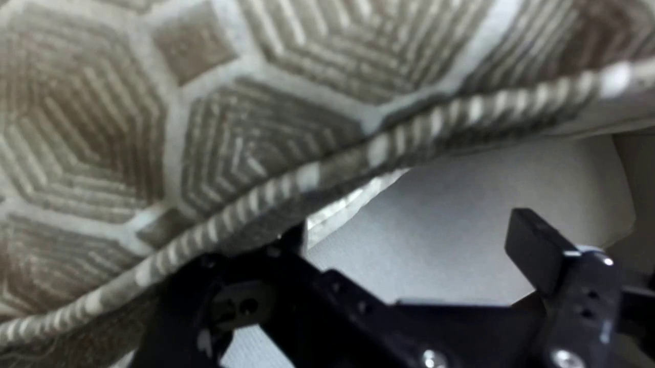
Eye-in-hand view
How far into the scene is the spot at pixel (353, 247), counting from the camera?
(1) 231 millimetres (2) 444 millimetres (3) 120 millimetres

(2) 444 millimetres

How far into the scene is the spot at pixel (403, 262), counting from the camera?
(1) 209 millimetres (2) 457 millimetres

(2) 457 millimetres

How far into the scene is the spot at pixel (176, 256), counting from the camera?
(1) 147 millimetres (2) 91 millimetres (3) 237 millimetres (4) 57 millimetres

(2) 91 millimetres

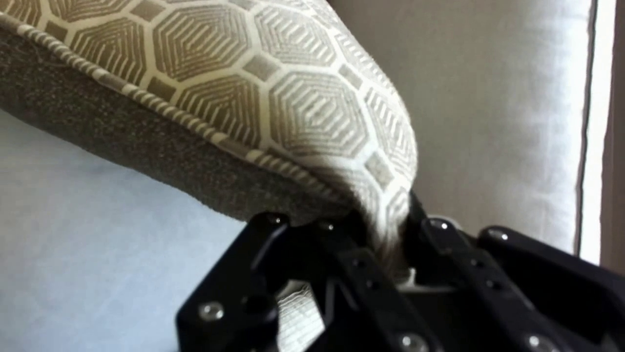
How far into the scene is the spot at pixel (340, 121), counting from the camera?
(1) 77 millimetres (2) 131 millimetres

(2) 131 millimetres

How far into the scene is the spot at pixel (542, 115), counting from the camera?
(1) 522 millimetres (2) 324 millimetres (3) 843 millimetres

(1) 522 millimetres

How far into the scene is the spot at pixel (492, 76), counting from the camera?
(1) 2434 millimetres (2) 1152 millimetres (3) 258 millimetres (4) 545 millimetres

(4) 545 millimetres

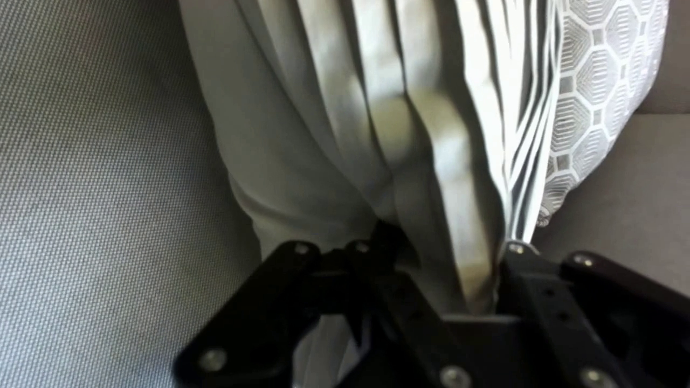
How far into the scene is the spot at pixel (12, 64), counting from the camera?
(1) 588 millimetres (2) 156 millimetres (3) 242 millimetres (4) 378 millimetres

(2) 156 millimetres

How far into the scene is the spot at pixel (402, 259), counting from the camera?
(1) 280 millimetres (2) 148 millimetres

(2) 148 millimetres

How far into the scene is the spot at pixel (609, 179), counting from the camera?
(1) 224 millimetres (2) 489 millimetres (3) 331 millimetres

(2) 489 millimetres

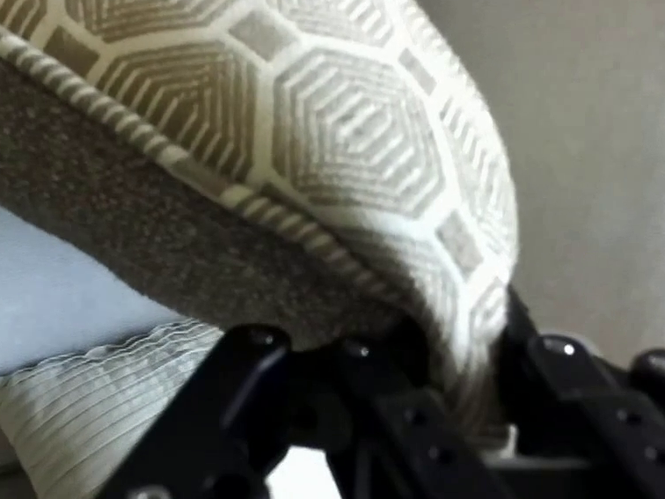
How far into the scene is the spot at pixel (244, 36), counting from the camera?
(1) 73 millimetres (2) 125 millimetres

(2) 125 millimetres

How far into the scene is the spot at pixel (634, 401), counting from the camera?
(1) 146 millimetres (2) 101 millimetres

(2) 101 millimetres

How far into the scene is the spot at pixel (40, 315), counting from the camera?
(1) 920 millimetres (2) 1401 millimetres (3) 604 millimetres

(3) 604 millimetres

